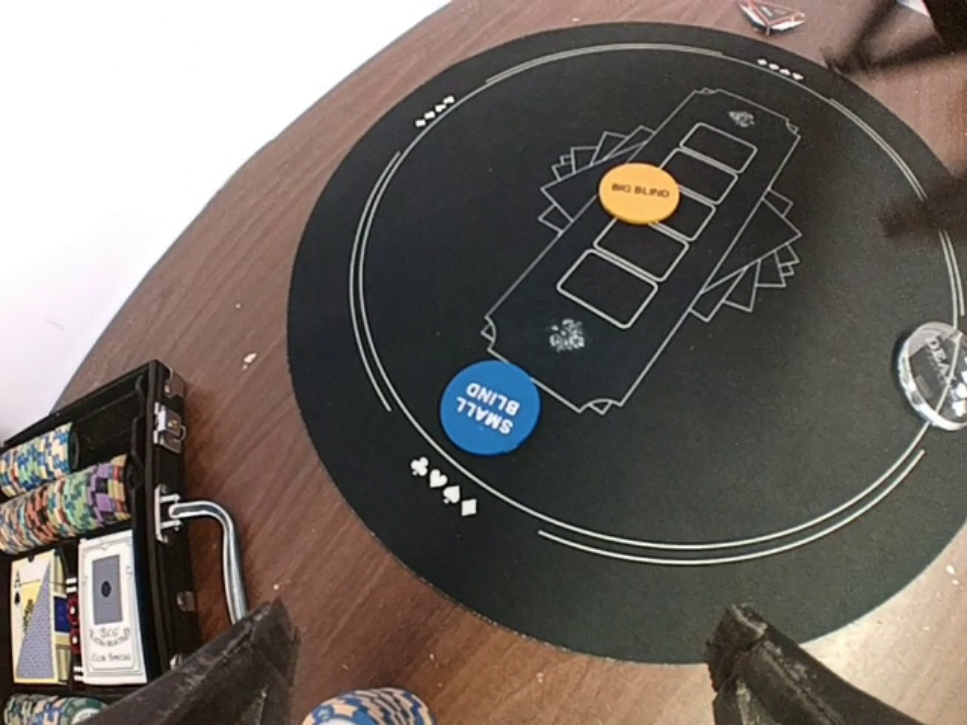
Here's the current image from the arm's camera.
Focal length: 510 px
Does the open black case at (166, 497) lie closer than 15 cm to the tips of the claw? no
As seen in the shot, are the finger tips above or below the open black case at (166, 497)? below
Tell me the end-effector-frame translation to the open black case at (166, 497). 18.5 cm to the left; 7.1 cm down; 12.3 cm forward
